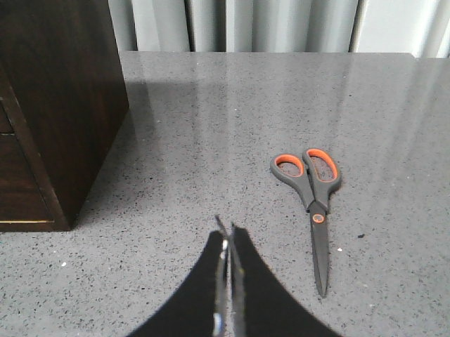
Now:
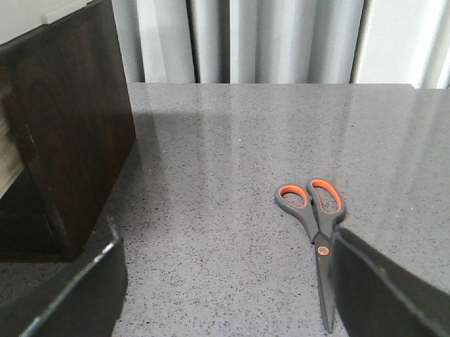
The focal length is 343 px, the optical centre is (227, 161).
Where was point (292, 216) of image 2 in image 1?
[288, 185]
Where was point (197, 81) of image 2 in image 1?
[192, 50]
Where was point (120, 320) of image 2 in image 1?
[115, 287]
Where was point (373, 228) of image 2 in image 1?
[368, 196]
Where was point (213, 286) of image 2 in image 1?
hidden
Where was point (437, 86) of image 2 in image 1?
[437, 55]
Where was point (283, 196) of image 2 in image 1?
[278, 165]
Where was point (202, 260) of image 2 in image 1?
[197, 228]
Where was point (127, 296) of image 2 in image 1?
[122, 263]
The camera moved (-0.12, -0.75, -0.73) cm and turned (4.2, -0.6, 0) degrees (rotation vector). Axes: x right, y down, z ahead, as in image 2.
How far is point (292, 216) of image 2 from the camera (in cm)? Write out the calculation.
In image 1: (288, 185)
Lens distortion: small
Corrected for the turn = (288, 185) rotated by (-4.2, 0.6, 0) degrees = (292, 211)
Parallax in y = 211 − 216 = -5 px, too small to triangulate
Estimated depth ≈ 39.3 cm
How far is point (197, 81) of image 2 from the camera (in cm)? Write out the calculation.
In image 1: (192, 50)
Lens distortion: small
Corrected for the turn = (192, 50) rotated by (-4.2, 0.6, 0) degrees = (196, 77)
Parallax in y = 77 − 81 = -4 px, too small to triangulate
Estimated depth ≈ 76.6 cm
